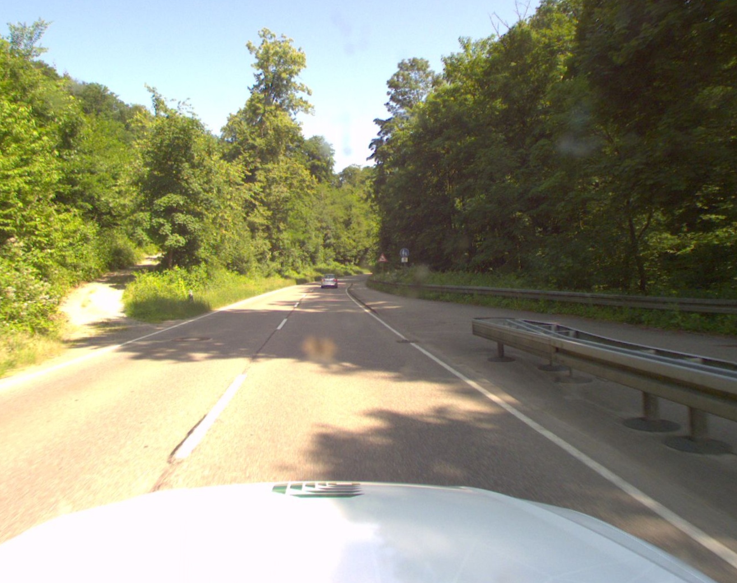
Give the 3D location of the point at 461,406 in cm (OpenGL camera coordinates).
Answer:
(104, -132, -657)

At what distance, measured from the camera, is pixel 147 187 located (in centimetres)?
2718

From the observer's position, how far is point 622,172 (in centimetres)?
1478

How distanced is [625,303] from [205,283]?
24.9 meters

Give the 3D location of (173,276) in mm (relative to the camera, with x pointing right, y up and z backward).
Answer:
(-9783, 744, -26107)

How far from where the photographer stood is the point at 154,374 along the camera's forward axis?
862 cm

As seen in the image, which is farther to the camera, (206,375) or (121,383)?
(206,375)

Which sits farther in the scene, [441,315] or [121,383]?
[441,315]

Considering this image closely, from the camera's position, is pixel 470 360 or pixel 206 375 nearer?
pixel 206 375

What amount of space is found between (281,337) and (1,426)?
886 centimetres

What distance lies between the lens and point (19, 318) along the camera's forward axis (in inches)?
528

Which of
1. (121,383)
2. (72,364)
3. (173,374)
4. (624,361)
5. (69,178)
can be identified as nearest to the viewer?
(624,361)

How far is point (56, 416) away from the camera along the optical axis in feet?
19.2

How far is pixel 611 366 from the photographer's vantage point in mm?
5905

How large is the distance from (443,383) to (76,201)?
3257 cm

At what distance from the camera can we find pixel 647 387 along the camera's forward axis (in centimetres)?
519

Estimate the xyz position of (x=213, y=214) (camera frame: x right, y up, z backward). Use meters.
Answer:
(-9.79, 4.69, -32.78)

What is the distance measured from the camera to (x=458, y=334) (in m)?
14.4

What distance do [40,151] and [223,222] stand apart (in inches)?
665

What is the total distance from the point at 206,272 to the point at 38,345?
2248 cm

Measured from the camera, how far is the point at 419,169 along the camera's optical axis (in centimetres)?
4163

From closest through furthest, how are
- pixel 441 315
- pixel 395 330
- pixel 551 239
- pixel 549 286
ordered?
pixel 395 330
pixel 441 315
pixel 549 286
pixel 551 239

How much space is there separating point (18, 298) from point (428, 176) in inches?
1566
